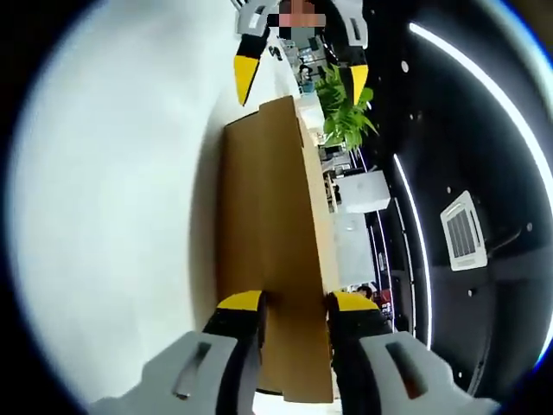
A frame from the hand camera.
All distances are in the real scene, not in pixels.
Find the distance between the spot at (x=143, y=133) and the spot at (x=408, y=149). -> 402.0 centimeters.
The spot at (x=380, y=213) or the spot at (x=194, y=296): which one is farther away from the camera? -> The spot at (x=380, y=213).
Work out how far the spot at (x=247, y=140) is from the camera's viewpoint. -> 18.0 centimeters.
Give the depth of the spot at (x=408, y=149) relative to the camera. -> 298.8 centimeters.
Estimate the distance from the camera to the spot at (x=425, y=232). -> 287.6 centimeters.
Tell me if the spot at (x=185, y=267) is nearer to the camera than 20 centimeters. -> Yep.
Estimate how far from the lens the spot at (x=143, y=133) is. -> 8.9 centimeters.
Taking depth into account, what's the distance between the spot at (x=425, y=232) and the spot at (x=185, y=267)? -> 392.6 centimeters.
